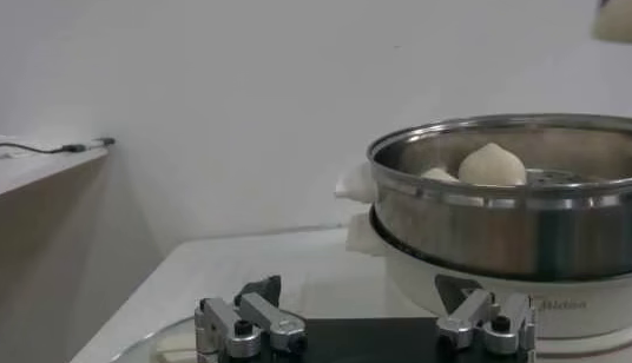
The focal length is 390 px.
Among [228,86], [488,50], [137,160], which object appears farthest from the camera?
[137,160]

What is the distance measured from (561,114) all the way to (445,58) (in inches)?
9.62

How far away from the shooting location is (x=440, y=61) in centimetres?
65.4

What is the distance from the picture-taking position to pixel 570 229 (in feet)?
0.814

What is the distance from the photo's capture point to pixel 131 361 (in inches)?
18.45

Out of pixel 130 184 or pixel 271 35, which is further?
pixel 130 184

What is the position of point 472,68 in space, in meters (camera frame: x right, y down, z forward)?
(0.268, -0.192, 0.650)

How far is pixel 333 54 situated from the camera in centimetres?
67.4

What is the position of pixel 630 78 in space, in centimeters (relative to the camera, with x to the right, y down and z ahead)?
(53.6, -17.6, 62.7)

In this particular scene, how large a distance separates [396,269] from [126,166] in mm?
614

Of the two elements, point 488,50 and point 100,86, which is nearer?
point 488,50

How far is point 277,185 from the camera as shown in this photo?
758mm

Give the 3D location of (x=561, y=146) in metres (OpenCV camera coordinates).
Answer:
(0.302, -0.043, 0.456)

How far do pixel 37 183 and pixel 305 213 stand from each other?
1.776 ft

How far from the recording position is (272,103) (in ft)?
2.336

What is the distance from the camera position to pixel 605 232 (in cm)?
24.6

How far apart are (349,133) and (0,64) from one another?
65.2cm

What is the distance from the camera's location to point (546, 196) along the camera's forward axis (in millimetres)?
247

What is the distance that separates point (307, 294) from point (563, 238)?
1.248ft

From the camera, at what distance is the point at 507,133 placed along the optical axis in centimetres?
48.5

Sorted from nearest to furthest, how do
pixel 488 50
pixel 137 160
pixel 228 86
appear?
pixel 488 50 → pixel 228 86 → pixel 137 160

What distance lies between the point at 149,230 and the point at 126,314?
266 mm

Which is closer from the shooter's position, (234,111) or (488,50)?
(488,50)
